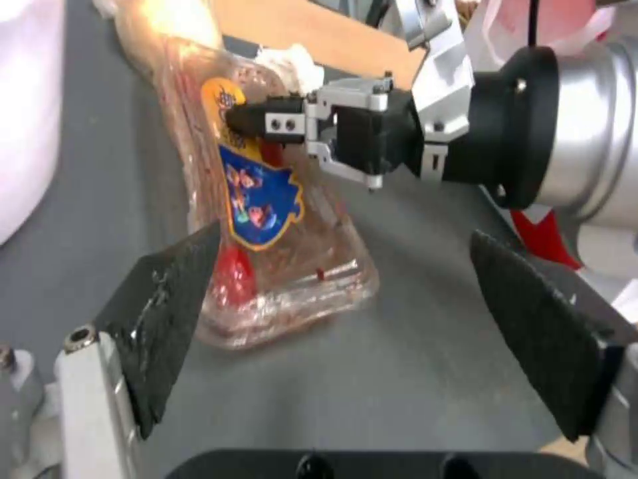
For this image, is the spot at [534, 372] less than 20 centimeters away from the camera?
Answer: yes
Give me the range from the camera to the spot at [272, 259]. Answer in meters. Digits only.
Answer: 0.176
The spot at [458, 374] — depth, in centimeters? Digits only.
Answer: 20.8
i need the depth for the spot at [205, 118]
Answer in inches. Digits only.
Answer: 8.3
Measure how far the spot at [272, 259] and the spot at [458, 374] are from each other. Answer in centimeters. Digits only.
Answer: 13.3
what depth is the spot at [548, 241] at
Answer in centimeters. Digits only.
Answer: 31.1
